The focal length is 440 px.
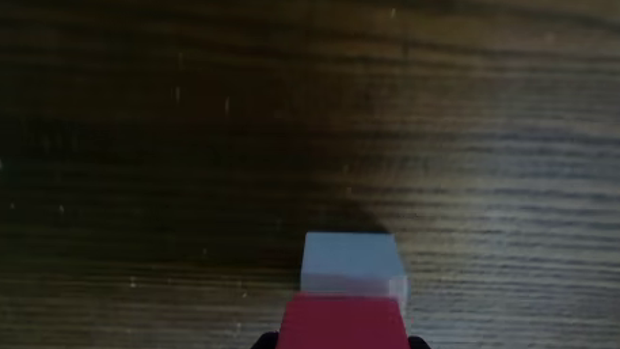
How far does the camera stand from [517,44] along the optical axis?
0.377ft

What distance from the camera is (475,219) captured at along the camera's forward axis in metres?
0.126

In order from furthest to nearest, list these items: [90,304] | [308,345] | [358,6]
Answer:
[90,304] → [358,6] → [308,345]

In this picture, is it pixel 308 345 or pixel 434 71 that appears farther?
pixel 434 71

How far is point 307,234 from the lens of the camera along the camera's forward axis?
0.128 meters

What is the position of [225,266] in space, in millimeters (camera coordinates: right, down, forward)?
(-25, 28, 131)

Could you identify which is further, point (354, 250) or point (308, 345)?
point (354, 250)

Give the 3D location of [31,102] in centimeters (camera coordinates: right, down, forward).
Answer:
(-7.4, -1.9, 12.2)

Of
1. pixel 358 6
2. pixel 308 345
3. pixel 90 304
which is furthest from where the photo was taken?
pixel 90 304

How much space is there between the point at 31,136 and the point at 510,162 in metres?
0.133

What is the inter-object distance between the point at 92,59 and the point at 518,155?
4.65 inches

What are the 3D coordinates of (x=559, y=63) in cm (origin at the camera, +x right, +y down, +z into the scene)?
(6.7, -3.0, 11.6)

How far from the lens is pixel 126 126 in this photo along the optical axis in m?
0.123

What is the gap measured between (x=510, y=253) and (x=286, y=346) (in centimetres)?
8.1

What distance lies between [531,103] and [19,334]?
6.58 inches

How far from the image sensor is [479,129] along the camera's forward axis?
120mm

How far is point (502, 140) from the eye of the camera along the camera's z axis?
121mm

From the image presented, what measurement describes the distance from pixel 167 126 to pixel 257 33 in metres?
0.035

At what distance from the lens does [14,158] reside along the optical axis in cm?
12.6

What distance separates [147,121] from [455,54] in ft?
0.277

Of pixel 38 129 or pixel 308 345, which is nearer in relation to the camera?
pixel 308 345

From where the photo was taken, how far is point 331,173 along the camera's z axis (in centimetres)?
12.4

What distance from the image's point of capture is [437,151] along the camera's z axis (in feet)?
0.400
